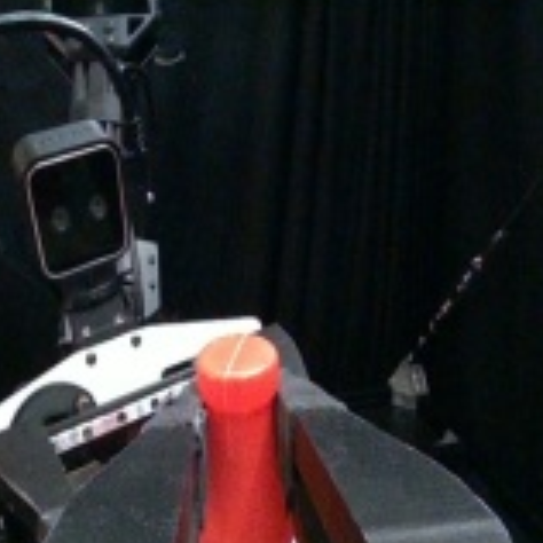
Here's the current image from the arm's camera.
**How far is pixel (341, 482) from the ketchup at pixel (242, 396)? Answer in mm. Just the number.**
37

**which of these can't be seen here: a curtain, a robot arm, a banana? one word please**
banana

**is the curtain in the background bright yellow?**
no, the curtain in the background is black.

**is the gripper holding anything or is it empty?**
it's holding something, with its dark fingers on either side of it.

